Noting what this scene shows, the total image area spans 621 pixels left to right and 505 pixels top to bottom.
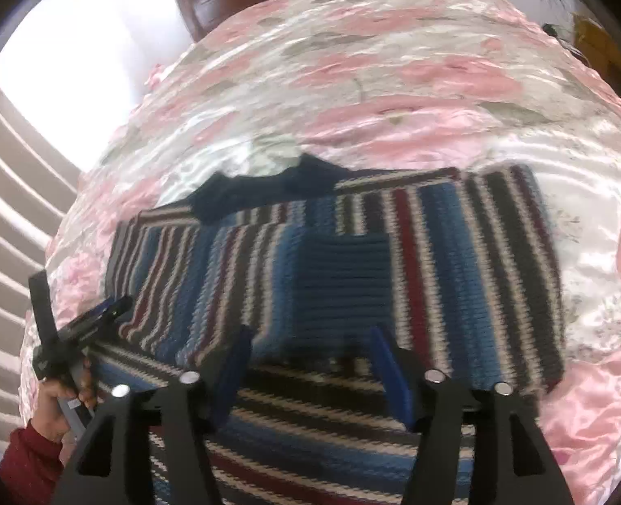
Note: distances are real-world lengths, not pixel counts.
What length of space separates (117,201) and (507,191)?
577mm

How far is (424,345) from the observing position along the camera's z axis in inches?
5.43

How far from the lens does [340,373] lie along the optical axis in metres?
0.152

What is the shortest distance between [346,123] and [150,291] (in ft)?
0.968

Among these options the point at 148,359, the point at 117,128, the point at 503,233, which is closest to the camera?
the point at 503,233

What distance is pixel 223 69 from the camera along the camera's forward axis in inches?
21.54

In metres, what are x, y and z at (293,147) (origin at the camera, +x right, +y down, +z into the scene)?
(-0.020, -0.123, 0.273)

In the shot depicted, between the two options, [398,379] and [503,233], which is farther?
[503,233]

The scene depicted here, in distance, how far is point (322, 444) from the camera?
0.420 feet

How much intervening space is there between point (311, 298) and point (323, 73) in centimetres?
40.5

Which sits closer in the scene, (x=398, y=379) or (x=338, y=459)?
(x=398, y=379)

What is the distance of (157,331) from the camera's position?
21.0 cm

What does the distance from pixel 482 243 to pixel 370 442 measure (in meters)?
0.156

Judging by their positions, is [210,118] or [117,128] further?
[117,128]

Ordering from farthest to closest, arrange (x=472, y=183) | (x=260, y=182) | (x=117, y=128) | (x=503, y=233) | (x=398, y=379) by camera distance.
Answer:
(x=117, y=128) > (x=260, y=182) > (x=472, y=183) > (x=503, y=233) > (x=398, y=379)

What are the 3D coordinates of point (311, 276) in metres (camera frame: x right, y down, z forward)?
(0.001, 0.018, 0.188)

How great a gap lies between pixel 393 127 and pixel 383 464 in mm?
301

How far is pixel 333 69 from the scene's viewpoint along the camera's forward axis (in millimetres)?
364

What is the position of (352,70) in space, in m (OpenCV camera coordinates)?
(0.072, -0.315, 0.345)

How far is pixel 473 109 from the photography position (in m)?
0.214

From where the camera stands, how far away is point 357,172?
22.7 centimetres

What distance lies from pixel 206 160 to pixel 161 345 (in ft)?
0.803

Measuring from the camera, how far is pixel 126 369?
195mm
